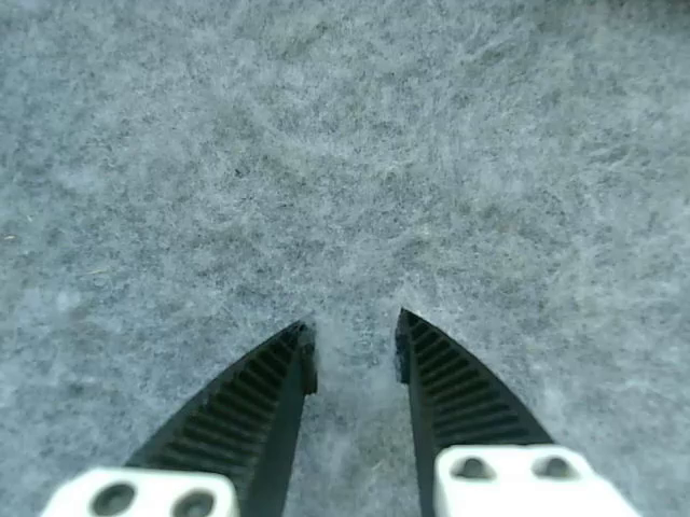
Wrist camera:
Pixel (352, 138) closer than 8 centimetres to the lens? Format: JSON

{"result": false}

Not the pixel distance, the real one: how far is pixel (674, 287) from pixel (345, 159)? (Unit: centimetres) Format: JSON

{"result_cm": 9.1}

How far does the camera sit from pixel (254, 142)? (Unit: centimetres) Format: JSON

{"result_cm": 13.5}

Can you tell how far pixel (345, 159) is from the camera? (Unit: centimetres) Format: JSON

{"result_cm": 13.3}

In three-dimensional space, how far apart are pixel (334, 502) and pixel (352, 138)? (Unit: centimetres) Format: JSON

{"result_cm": 9.6}

